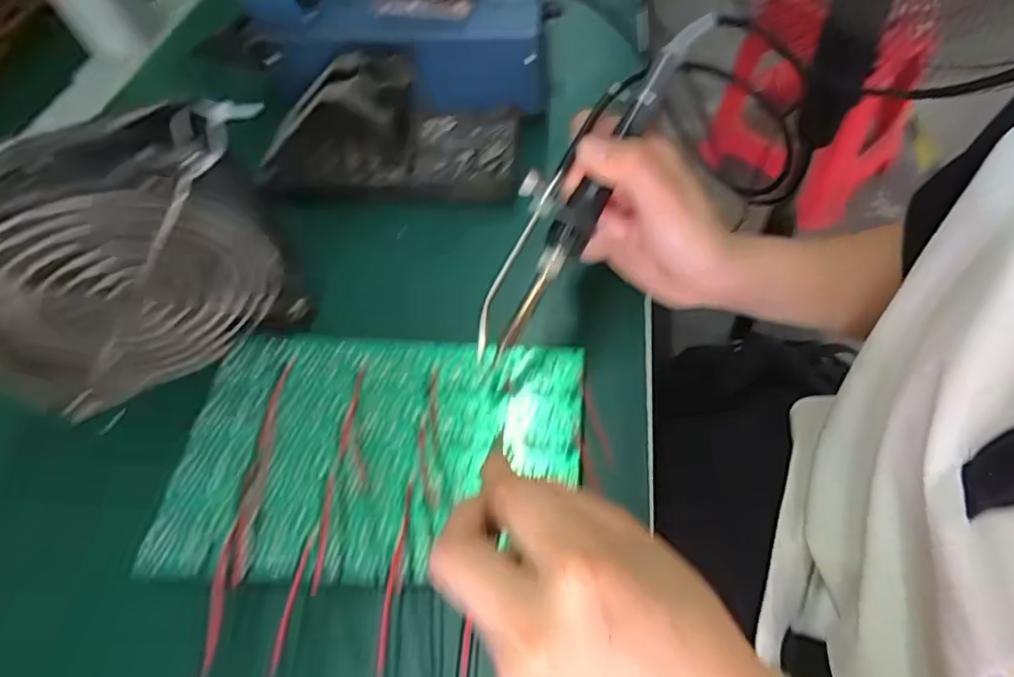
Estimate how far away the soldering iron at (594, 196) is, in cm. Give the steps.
Edges: (697, 19), (494, 362)
True span across the view ≈ 19.2 cm
Span in the image = √((697 − 494)² + (362 − 19)²) = 399 px
Focal length ≈ 570 px
Distance = focal length × true span ÷ span in the image = 570 × 19.2 ÷ 399 = 27.4 cm
